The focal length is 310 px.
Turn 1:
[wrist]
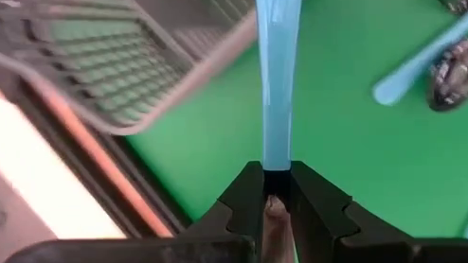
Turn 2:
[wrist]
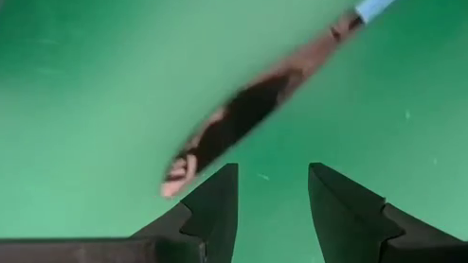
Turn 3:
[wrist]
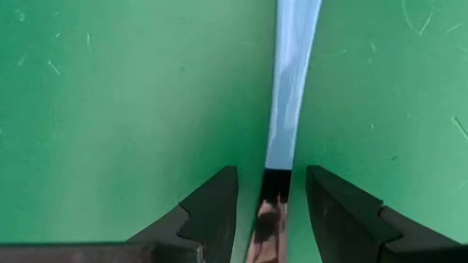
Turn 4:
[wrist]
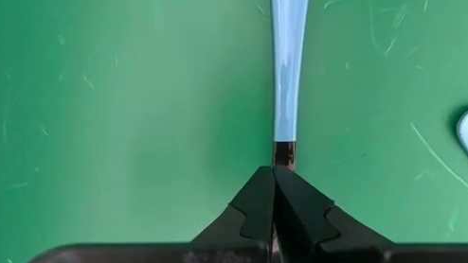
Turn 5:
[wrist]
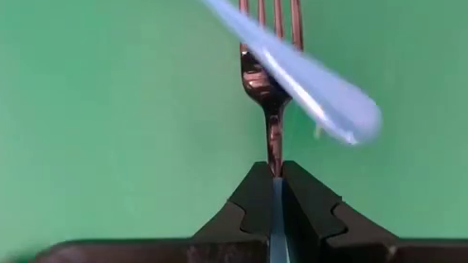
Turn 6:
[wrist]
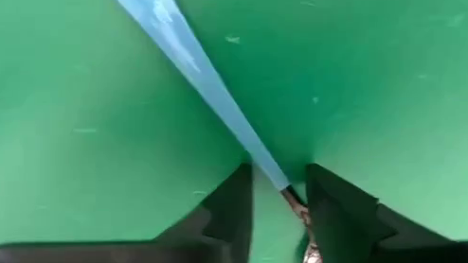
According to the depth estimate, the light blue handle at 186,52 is 8 cm from the camera.
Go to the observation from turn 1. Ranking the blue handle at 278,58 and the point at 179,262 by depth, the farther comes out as the blue handle at 278,58.
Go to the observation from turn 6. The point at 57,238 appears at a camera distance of 10 cm.
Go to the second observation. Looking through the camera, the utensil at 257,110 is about 15 cm away.
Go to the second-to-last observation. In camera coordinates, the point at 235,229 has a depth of 6 cm.
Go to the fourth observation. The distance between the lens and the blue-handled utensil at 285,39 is 12 cm.
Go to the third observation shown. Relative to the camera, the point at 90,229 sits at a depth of 11 cm.
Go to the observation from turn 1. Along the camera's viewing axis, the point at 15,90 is 31 cm out.
